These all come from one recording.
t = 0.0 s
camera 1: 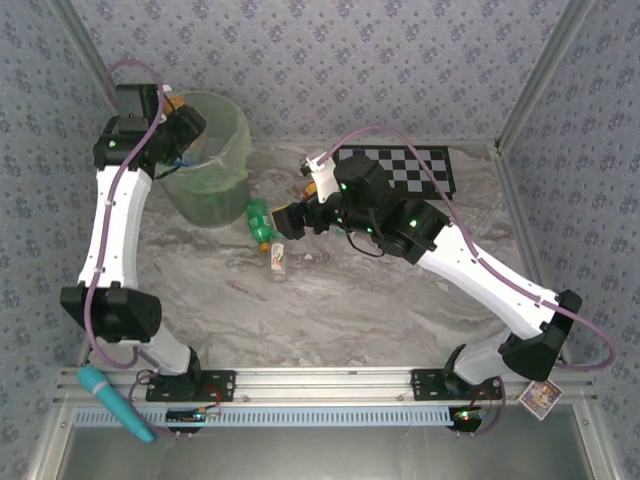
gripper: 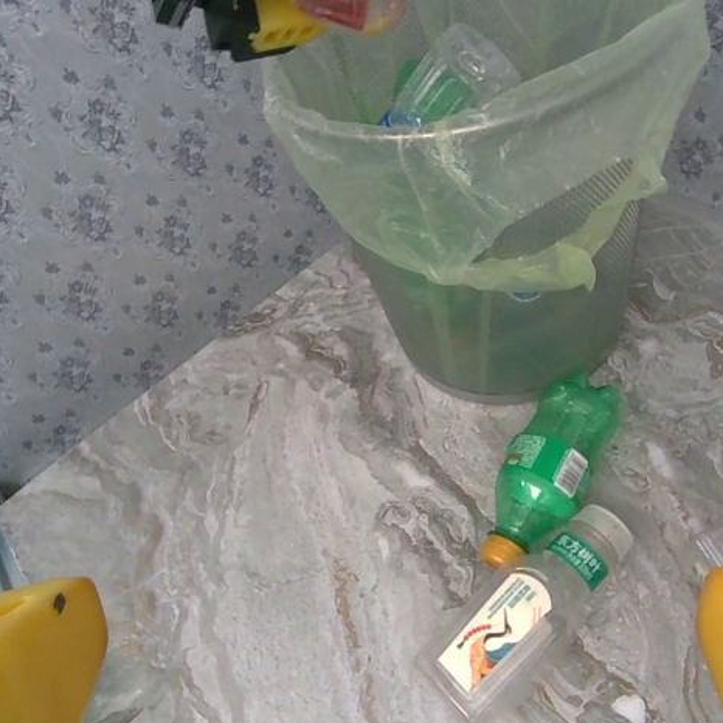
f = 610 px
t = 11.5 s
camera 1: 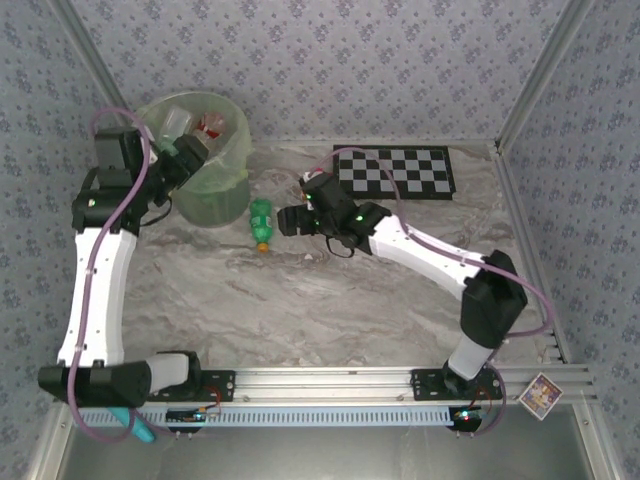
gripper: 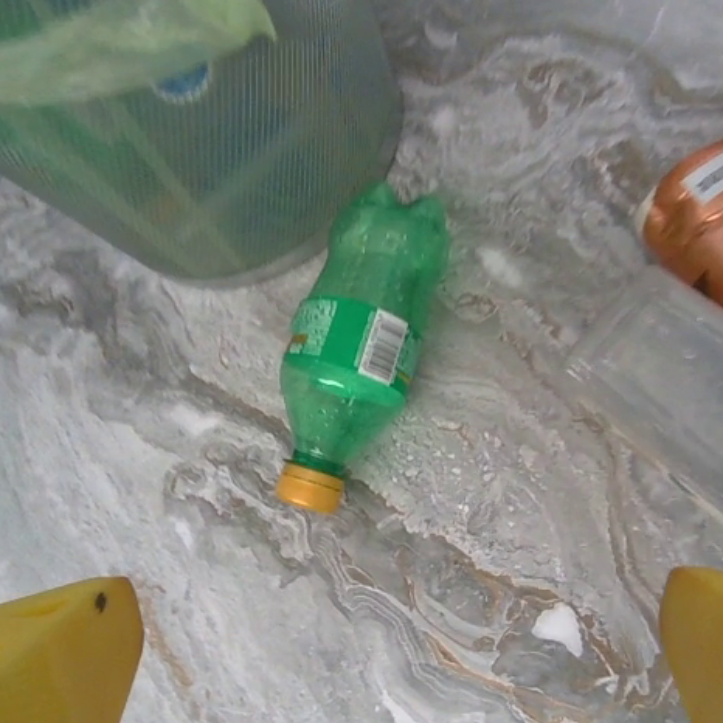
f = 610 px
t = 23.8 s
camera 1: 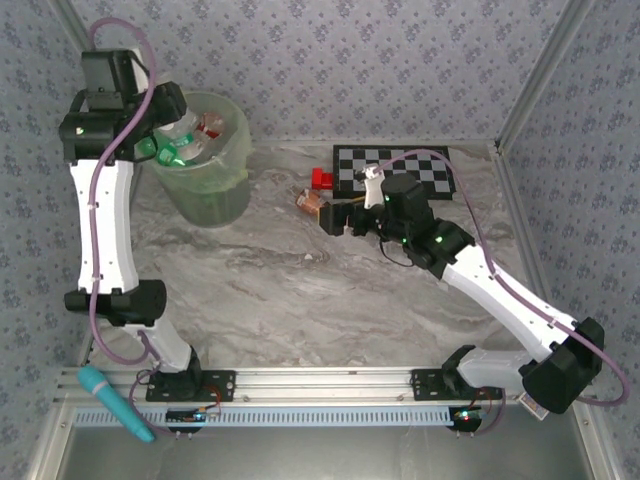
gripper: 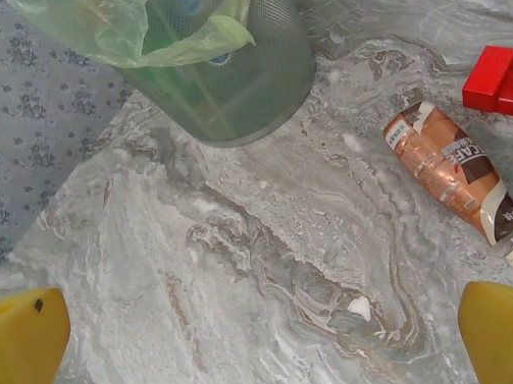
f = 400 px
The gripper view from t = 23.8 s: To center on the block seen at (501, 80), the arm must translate right.
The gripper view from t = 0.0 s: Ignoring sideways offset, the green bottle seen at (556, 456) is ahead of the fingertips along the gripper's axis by 11 inches.
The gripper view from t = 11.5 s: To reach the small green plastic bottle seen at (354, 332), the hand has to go left.
